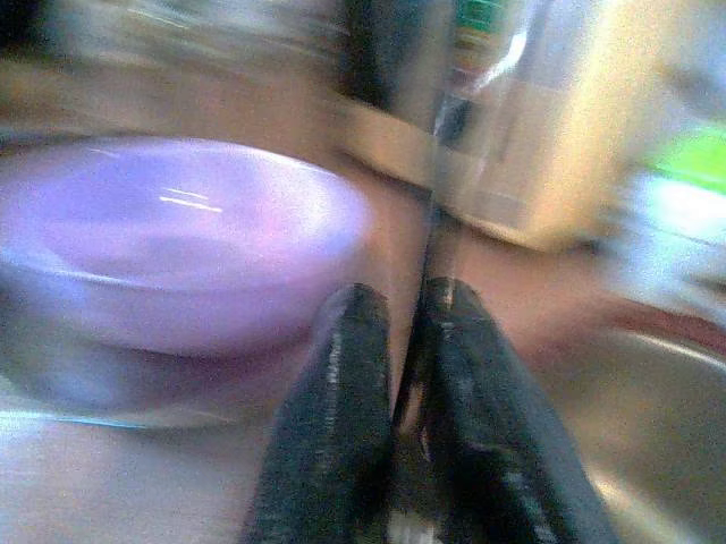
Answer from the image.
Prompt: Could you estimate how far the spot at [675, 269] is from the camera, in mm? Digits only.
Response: 278

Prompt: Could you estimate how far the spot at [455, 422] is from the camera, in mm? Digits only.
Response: 60

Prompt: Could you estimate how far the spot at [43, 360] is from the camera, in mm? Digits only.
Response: 183

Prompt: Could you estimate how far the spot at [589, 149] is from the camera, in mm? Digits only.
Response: 267

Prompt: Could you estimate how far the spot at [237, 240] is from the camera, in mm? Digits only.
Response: 256

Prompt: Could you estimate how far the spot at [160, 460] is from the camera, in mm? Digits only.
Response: 164

